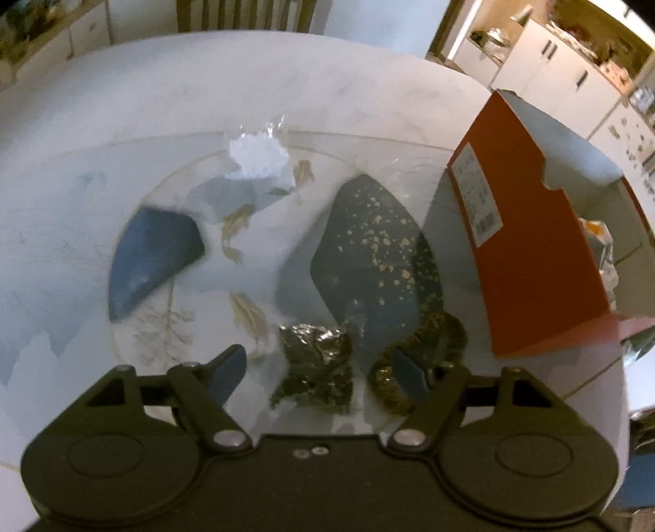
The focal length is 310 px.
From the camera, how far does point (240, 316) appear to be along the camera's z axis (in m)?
0.176

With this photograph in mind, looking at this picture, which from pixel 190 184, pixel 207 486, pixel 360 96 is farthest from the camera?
pixel 360 96

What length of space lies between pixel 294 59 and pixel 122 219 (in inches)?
11.85

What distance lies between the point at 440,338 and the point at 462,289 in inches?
2.02

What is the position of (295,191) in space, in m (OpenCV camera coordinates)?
(-0.022, -0.062, 0.226)

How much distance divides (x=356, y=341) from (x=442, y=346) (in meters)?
0.060

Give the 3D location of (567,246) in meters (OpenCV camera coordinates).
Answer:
(0.145, -0.016, 0.137)

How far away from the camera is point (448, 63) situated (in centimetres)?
216.3

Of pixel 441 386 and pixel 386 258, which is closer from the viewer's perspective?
pixel 441 386

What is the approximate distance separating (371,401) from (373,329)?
1.82 inches

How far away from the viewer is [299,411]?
0.522ft

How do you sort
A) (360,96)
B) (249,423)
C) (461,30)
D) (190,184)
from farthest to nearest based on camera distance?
(461,30) → (360,96) → (190,184) → (249,423)

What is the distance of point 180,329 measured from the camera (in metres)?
0.165

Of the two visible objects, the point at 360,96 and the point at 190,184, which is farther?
the point at 360,96

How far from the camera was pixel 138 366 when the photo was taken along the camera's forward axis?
0.487 ft

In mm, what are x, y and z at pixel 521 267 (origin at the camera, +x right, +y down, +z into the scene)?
(137, -4, 178)

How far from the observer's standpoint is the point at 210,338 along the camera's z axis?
0.166 metres

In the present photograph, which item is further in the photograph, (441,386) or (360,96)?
(360,96)

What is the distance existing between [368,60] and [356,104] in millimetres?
149

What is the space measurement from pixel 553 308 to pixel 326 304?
14.7cm

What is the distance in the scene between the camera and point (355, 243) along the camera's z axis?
217 mm

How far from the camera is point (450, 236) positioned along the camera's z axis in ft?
0.799

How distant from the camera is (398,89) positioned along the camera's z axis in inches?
13.76
